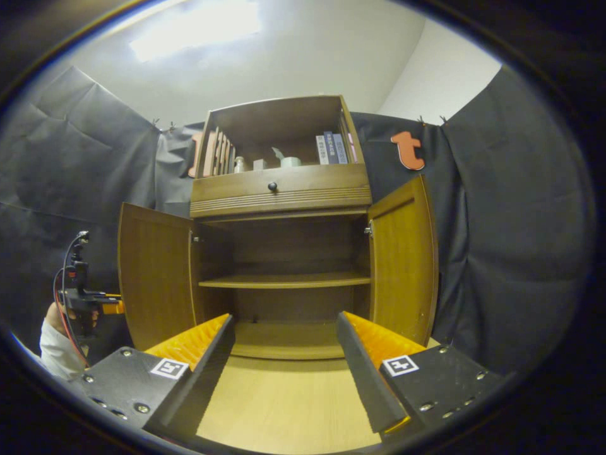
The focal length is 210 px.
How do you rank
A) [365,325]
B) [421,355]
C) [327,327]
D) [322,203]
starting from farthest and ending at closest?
[327,327]
[322,203]
[365,325]
[421,355]

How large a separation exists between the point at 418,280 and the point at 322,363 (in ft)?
1.693

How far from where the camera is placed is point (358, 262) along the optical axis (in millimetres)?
778

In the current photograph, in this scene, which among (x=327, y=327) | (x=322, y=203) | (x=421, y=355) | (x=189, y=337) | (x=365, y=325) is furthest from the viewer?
(x=327, y=327)

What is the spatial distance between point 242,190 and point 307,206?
0.645ft

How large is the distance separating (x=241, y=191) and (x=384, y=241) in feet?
1.391

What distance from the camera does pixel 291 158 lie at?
72.0 centimetres

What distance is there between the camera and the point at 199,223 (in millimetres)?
601

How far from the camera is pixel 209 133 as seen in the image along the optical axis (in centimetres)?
67.6

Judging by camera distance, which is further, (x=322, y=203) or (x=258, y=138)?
(x=258, y=138)

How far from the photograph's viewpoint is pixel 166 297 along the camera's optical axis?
392 millimetres

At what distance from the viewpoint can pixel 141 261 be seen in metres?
0.331

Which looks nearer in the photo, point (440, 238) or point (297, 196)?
point (297, 196)

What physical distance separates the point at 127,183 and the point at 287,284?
79.7 centimetres

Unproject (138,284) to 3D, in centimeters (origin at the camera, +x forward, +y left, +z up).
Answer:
(30.7, 34.6, -13.7)

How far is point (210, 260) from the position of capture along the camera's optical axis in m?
0.651

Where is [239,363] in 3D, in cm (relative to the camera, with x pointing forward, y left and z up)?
(53.8, 21.2, -54.9)

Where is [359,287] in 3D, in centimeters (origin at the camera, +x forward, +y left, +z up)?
(76.2, -23.2, -27.0)

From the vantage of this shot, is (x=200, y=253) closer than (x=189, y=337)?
No

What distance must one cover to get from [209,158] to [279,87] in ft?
4.523

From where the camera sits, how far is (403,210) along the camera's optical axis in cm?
37.7

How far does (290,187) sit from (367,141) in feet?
2.432

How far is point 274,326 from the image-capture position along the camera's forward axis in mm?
799
